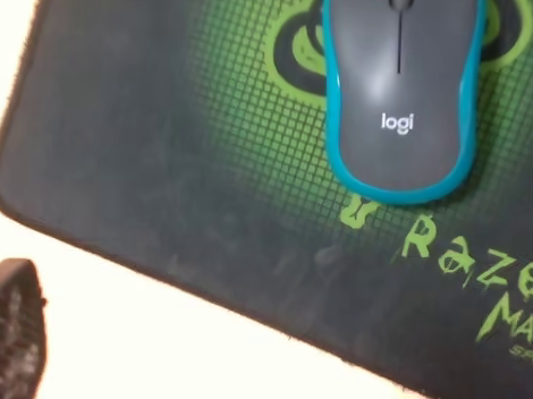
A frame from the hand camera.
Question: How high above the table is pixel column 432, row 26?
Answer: 3.1 centimetres

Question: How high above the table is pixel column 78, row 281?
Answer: 0.0 centimetres

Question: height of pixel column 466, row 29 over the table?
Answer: 2.9 centimetres

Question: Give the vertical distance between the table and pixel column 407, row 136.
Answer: 3.5 centimetres

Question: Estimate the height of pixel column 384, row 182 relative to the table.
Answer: 3.0 centimetres

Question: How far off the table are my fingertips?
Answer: 16.8 centimetres

